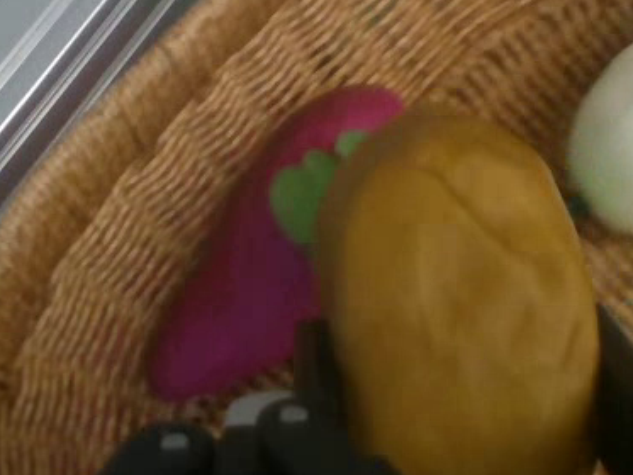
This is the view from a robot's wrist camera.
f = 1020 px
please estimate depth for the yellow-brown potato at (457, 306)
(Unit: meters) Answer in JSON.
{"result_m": 0.162}
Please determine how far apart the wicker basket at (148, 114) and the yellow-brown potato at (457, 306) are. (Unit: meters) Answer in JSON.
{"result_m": 0.163}
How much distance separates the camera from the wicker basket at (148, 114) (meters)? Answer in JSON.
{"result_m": 0.301}
